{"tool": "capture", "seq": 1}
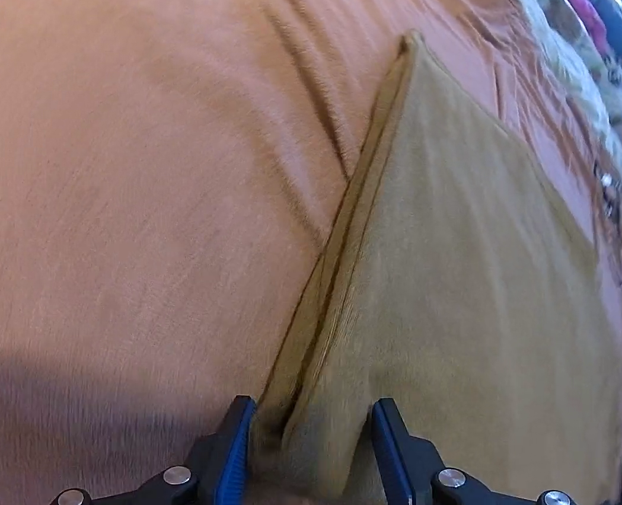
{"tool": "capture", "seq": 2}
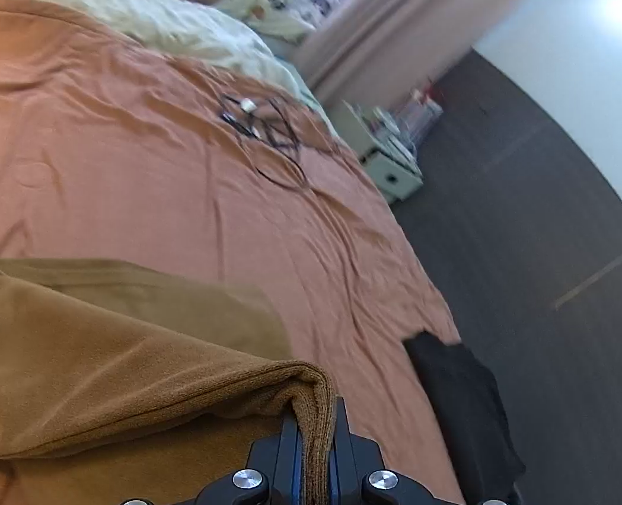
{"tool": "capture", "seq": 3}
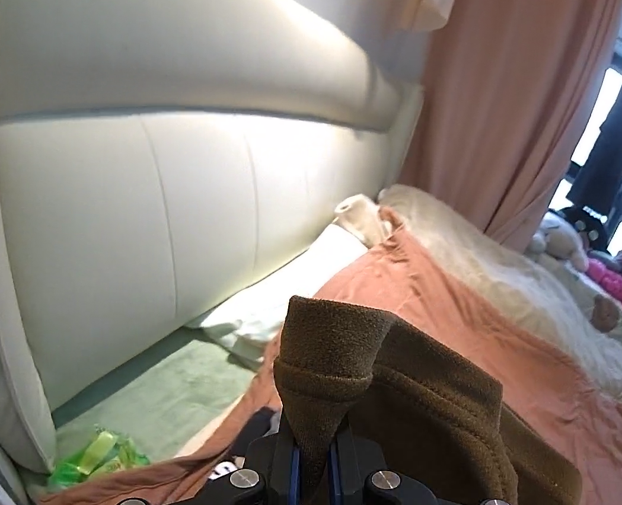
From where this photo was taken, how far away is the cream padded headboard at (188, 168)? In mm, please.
498 millimetres or so.
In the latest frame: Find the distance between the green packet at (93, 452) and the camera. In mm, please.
The depth is 331 millimetres.
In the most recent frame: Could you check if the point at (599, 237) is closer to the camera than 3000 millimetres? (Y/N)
Y
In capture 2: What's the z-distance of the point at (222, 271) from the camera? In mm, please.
Roughly 442 millimetres.
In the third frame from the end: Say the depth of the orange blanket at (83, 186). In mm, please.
The camera is 96 millimetres from the orange blanket at (83, 186).
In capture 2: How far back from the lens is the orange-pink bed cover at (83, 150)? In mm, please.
Around 411 millimetres.
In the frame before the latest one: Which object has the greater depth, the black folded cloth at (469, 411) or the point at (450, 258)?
The point at (450, 258) lies farther out.
